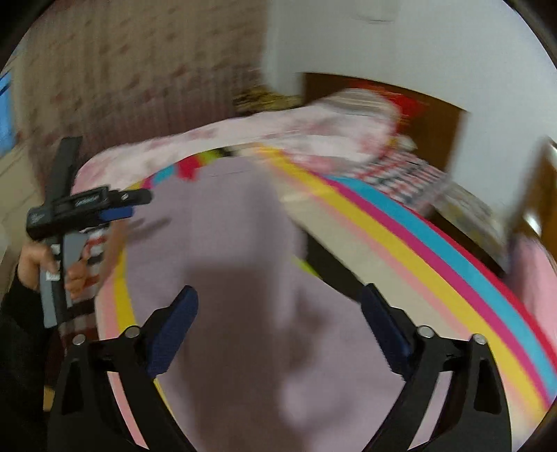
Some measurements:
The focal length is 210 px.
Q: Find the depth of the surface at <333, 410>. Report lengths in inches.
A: Roughly 5.3 in from the viewpoint.
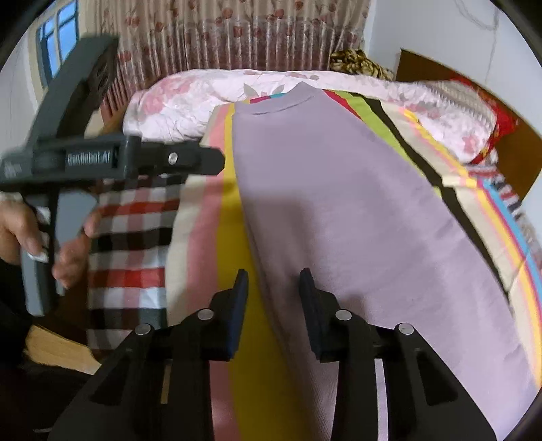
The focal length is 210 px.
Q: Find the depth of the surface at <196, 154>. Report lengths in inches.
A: Roughly 4.6 in from the viewpoint.
